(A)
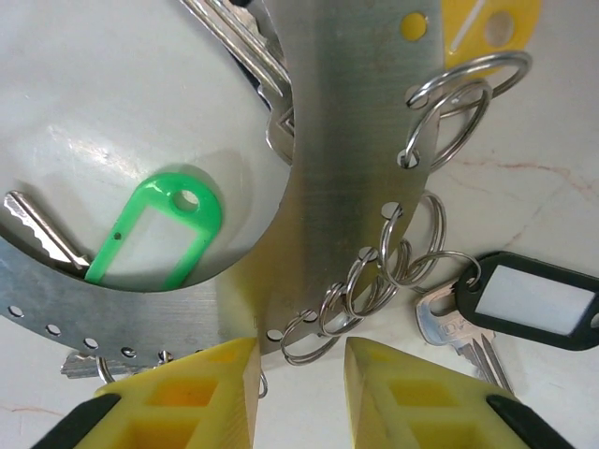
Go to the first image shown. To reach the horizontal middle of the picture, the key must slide left.
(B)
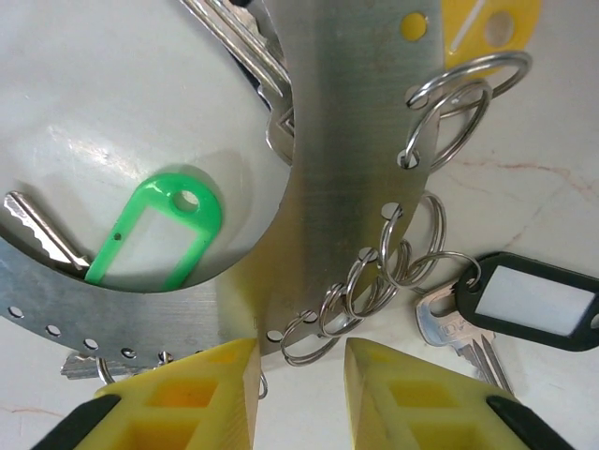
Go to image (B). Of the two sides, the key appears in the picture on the right.
